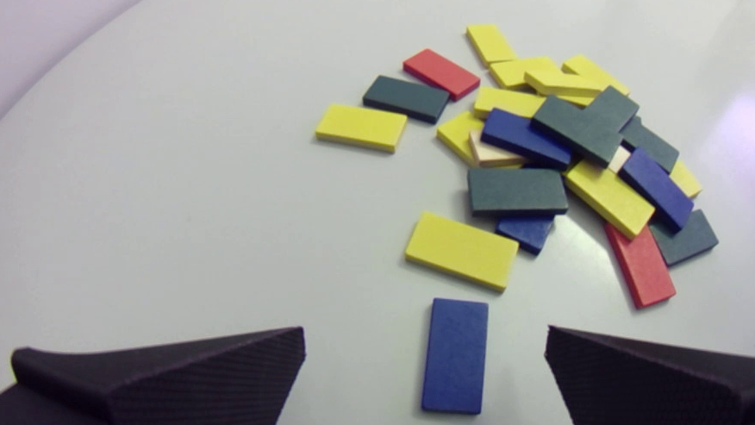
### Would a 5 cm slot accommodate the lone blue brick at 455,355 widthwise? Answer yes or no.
yes

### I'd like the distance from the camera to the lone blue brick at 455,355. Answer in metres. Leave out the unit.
0.136

